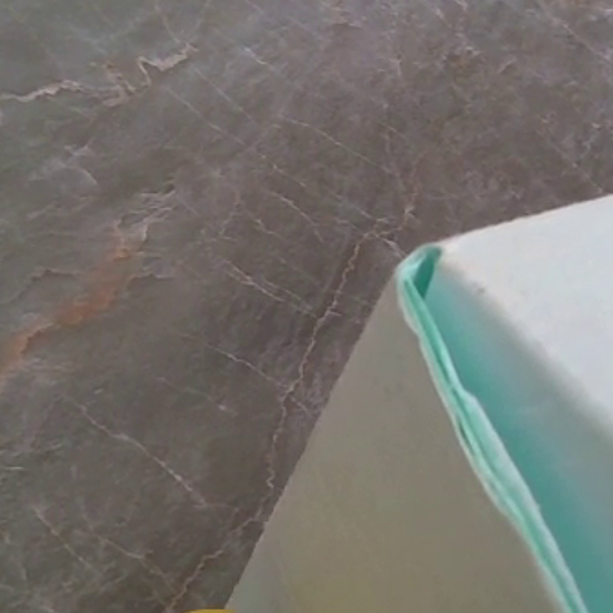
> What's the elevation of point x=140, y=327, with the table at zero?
0.0 centimeters
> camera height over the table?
13.8 centimeters
